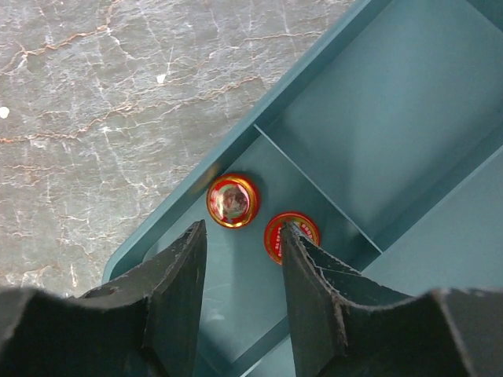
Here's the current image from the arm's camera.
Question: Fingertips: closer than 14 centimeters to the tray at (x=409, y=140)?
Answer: Yes.

